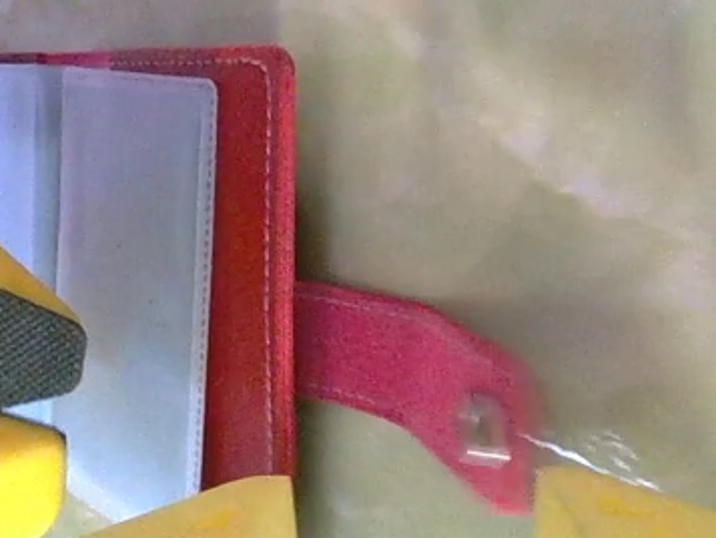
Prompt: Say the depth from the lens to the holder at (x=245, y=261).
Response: 13.8 centimeters.

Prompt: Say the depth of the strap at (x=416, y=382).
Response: 13.1 centimeters.

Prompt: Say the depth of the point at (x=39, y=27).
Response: 20.0 centimeters.

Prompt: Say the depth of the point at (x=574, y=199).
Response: 10.8 centimeters.

